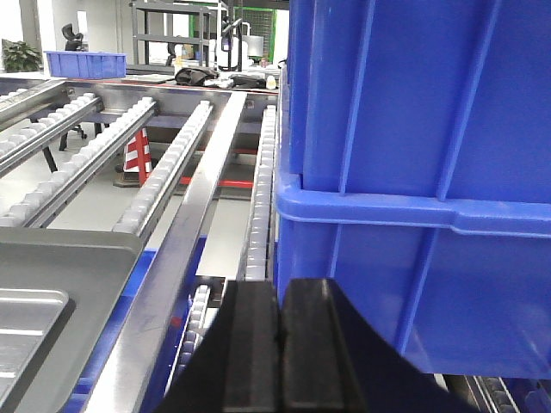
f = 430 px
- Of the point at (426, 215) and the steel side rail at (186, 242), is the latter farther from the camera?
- yes
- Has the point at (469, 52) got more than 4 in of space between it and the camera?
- yes
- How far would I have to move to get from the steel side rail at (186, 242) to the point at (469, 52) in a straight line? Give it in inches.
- about 13.2 in
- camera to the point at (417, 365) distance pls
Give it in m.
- about 0.365 m
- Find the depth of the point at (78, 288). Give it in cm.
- about 40.9 cm
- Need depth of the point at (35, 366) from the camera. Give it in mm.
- about 319 mm
